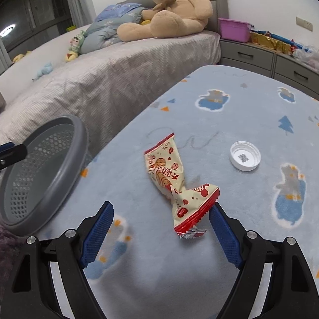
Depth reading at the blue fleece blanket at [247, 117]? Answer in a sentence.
Its depth is about 21.3 cm.
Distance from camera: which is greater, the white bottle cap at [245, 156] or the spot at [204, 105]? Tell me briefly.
The spot at [204, 105].
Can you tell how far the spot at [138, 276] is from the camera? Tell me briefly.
Close to 10.7 cm.
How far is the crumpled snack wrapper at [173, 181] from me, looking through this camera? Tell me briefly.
Roughly 13.9 cm from the viewpoint.
